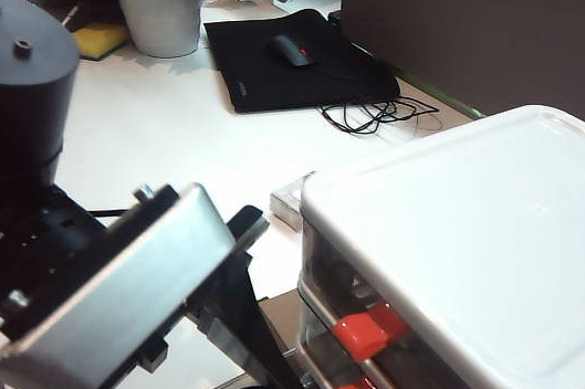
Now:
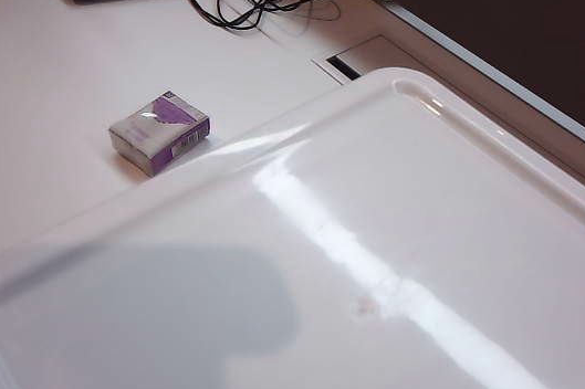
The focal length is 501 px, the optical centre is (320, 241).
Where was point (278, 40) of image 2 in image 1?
[392, 142]
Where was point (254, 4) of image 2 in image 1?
[373, 118]
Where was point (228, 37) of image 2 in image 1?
[352, 139]
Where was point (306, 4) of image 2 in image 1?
[414, 118]
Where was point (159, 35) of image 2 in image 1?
[300, 136]
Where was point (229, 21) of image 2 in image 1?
[353, 128]
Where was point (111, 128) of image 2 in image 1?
[272, 193]
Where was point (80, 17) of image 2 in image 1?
[240, 122]
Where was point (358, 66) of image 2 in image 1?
hidden
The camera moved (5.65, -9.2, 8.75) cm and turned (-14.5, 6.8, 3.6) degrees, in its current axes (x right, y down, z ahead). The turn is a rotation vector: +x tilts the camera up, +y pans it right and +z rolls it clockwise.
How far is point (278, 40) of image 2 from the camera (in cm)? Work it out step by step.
Match in image 1: (392, 142)
Lens distortion: small
With the camera's turn undone = (392, 142) rotated by (14.5, -6.8, -3.6) degrees = (324, -1)
Shift in x = 324 − 278 = 46 px
Pixels from centre = 324 − 320 = 4 px
Depth = (focal length × move right − pixels from centre × move ahead) ÷ shift = (501 × 5.65 − 4 × 8.75) ÷ 46 = (2830.65 − 35) ÷ 46 = 2795.65 ÷ 46 = 60.8 cm
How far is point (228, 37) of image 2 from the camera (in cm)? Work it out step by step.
Match in image 1: (352, 139)
Lens distortion: small
With the camera's turn undone = (352, 139) rotated by (14.5, -6.8, -3.6) degrees = (281, -4)
Shift in x = 281 − 228 = 53 px
Pixels from centre = 281 − 320 = -39 px
Depth = (focal length × move right − pixels from centre × move ahead) ÷ shift = (501 × 5.65 − (-39) × 8.75) ÷ 53 = (2830.65 − (-341.25)) ÷ 53 = 3171.9 ÷ 53 = 59.8 cm
